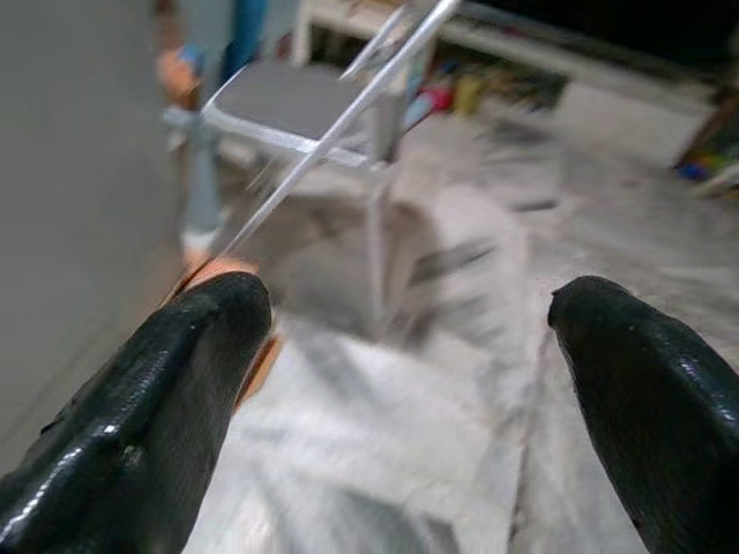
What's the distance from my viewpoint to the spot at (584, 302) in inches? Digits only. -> 3.5
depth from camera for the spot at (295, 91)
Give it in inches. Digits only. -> 37.6
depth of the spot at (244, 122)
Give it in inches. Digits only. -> 32.5
